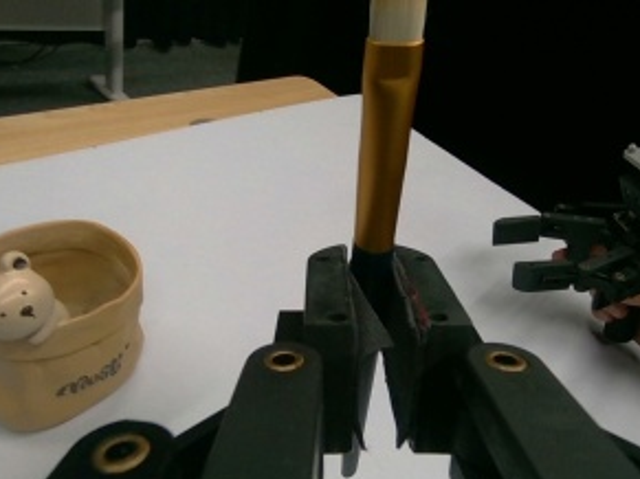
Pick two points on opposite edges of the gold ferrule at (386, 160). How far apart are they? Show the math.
Real size ≈ 3.8 cm
Opposite edges: (382, 252), (393, 46)
Apparent size = √((393 − 382)² + (252 − 46)²) = 206 px
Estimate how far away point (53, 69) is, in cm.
178.5
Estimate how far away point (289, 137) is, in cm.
53.0
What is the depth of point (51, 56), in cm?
185.2
